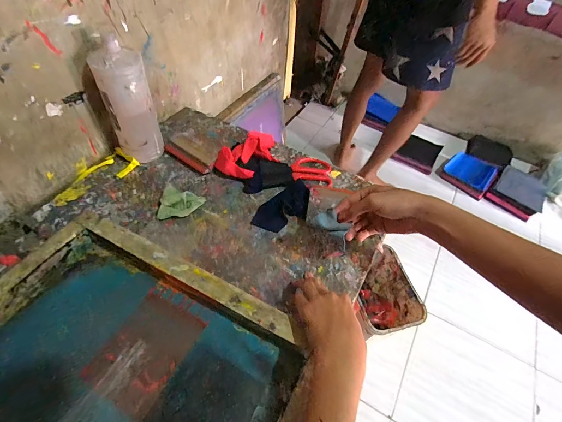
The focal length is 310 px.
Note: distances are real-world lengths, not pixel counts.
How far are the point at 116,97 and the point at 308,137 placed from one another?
1.409 metres

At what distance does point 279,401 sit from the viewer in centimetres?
39.4

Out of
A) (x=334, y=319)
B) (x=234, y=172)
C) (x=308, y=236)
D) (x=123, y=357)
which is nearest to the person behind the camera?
(x=334, y=319)

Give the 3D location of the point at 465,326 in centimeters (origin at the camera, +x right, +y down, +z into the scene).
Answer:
(70.5, 44.1, 117.5)

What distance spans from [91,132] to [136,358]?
42.8cm

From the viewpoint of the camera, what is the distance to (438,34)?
0.982 m

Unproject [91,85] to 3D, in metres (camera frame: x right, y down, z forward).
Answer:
(-0.339, -0.225, 0.554)

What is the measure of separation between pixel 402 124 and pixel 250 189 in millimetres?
946

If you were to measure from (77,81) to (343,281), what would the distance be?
1.866 ft

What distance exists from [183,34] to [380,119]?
1.279 m

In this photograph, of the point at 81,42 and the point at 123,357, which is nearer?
the point at 123,357

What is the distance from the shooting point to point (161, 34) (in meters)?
0.640

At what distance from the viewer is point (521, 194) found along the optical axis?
157.1 cm

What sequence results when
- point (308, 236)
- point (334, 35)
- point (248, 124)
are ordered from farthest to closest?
point (334, 35) → point (248, 124) → point (308, 236)

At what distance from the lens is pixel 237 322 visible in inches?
17.75

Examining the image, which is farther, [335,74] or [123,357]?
[335,74]

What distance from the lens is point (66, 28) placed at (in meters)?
0.484

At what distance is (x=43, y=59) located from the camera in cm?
47.5

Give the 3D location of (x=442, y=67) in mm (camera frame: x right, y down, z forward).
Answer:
(528, -470, 1001)

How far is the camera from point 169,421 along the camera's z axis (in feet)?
1.236

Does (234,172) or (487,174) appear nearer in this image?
(234,172)

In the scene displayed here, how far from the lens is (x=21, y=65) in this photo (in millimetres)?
455

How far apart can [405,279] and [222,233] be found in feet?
2.287
